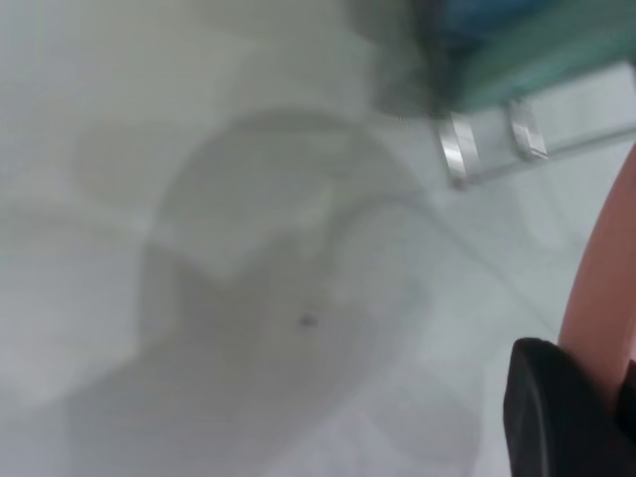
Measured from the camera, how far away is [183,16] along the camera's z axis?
218mm

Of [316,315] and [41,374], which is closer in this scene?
[41,374]

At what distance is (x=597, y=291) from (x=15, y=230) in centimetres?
14.5

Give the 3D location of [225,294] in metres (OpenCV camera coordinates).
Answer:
(-0.035, 0.017, 0.214)

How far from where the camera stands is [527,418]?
0.11 meters

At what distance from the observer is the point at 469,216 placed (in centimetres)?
34.8

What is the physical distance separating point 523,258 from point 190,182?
0.25 m

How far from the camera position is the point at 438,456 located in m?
0.29

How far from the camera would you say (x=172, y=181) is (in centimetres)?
20.5

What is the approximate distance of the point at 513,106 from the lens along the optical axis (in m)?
0.41

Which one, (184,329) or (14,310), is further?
(184,329)

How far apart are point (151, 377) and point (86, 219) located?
0.05 meters

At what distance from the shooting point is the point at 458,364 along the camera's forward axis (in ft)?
1.04

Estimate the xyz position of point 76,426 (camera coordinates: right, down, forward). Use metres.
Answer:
(-0.069, 0.050, 0.171)

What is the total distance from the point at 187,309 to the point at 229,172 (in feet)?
0.18

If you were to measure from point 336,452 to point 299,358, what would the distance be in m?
0.04

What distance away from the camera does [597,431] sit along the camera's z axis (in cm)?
9.2

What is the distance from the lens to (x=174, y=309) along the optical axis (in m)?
0.20

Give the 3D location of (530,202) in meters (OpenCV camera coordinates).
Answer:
(0.137, -0.029, 0.409)

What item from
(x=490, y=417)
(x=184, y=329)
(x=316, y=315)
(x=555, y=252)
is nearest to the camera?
(x=184, y=329)

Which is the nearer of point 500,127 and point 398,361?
point 398,361

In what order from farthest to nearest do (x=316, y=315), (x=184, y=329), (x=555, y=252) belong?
(x=555, y=252) > (x=316, y=315) > (x=184, y=329)

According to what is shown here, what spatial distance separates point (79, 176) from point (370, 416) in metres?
0.15
